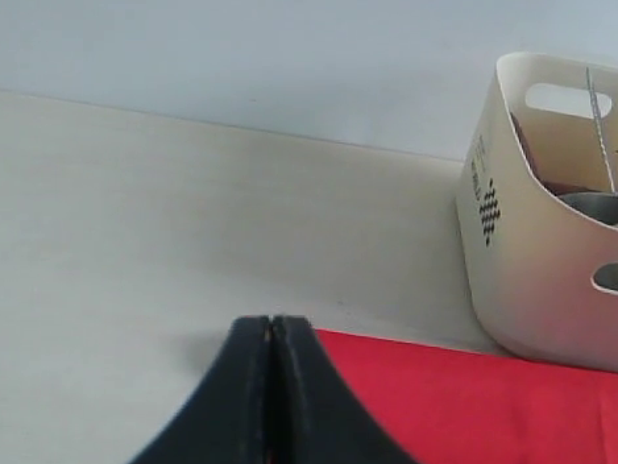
(1) Give me the range from the camera to pixel (341, 230). No need to be exact.
Solution: Close to 573 mm.
(2) Give me the range from the camera to pixel (21, 103). No need to be exact.
Solution: Close to 629 mm.
(3) Give me the range from the camera to pixel (82, 206). No need to be exact.
Solution: Close to 535 mm.
(4) Give me the range from the camera to pixel (386, 193). No need to be exact.
Solution: Close to 625 mm.
(5) Give me the range from the camera to pixel (46, 173). No need to be exact.
Solution: Close to 558 mm.
